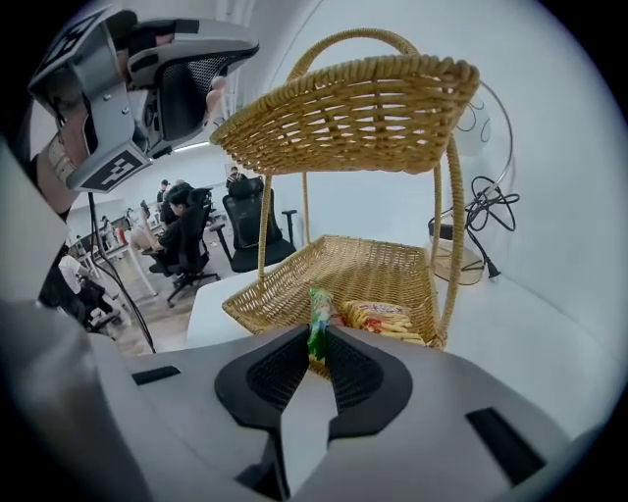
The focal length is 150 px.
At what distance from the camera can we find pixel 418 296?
17.5 cm

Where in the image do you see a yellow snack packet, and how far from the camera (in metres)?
(382, 317), 0.108 metres

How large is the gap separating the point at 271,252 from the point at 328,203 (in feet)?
2.062

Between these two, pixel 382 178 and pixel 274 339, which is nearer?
pixel 274 339

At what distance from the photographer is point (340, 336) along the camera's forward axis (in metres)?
0.083

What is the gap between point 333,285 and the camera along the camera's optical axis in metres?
0.230

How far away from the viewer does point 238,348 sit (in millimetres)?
68

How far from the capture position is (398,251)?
0.847ft

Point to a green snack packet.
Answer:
(319, 319)

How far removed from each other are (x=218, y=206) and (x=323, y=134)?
548.8 cm

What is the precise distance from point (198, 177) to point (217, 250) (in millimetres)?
3454

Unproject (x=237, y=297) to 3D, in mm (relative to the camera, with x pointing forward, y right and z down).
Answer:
(169, -95, 55)

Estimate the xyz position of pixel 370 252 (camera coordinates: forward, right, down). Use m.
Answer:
(0.283, 0.110, -0.002)

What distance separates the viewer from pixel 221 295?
257mm

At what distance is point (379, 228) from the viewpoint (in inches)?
22.13

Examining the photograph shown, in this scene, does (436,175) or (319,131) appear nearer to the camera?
(319,131)

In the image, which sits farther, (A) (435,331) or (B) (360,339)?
(A) (435,331)

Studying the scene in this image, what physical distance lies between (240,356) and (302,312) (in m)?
0.129

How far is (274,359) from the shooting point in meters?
0.066
